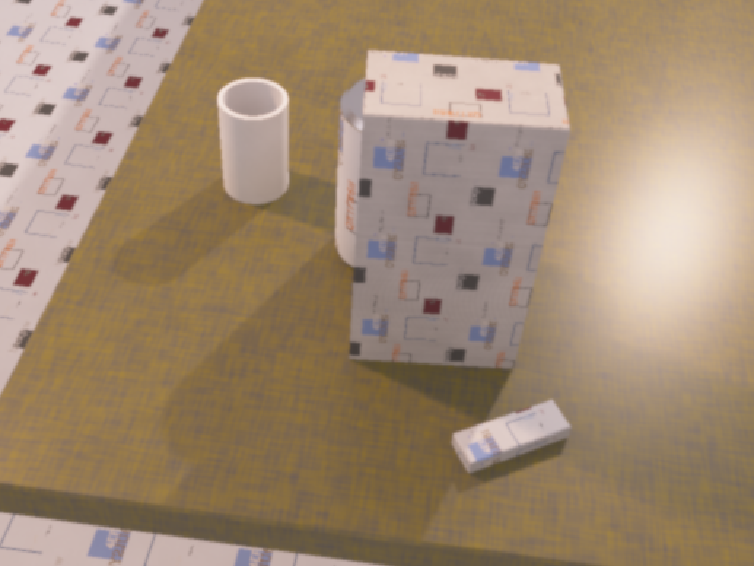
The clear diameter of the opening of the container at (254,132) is 4.1 centimetres.
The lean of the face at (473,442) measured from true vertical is 90°.
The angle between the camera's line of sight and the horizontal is 46°.
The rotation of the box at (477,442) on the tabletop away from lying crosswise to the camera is 24°.
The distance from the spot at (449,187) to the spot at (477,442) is 15.0 centimetres.
